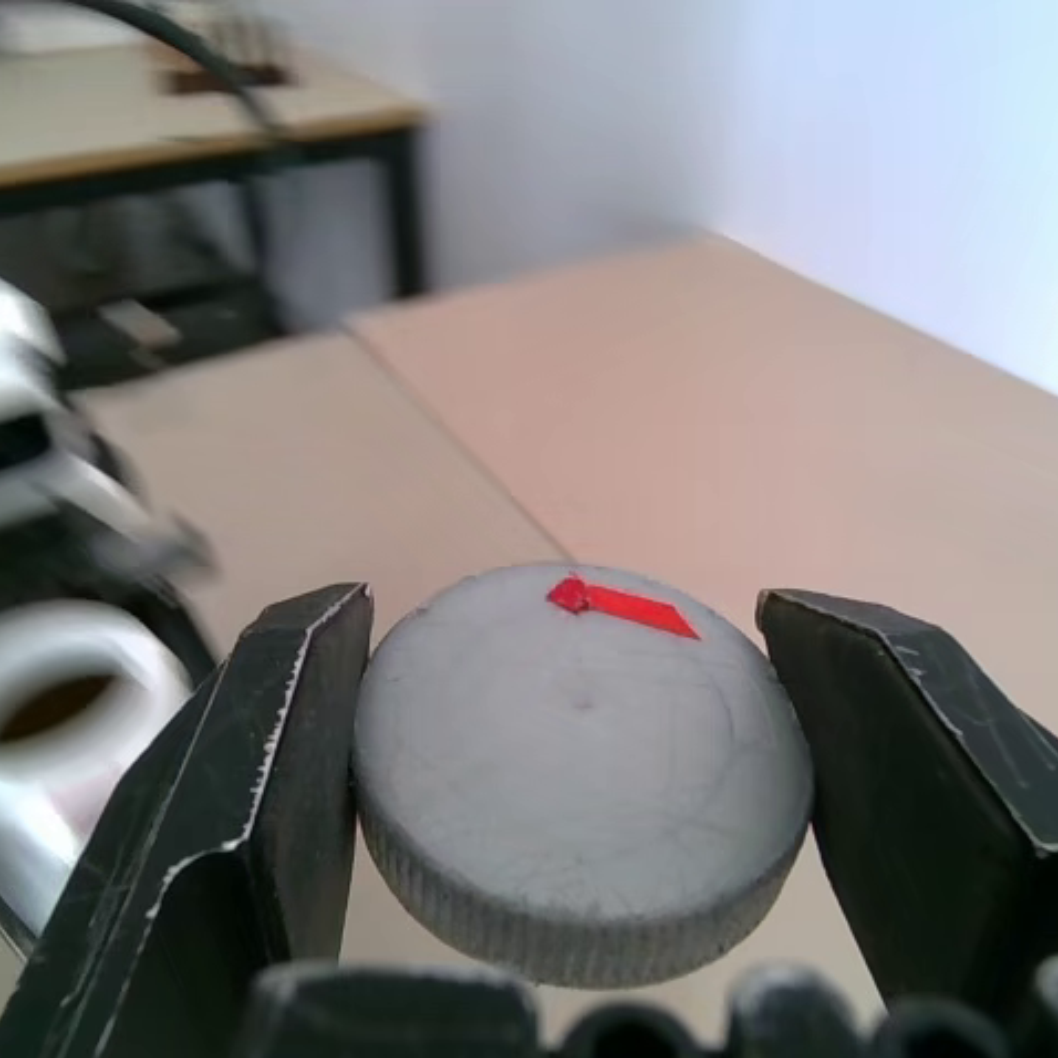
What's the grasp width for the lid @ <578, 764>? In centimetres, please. The lid @ <578, 764>: about 4.3 cm.
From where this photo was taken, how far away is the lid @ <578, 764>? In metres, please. Around 0.082 m.
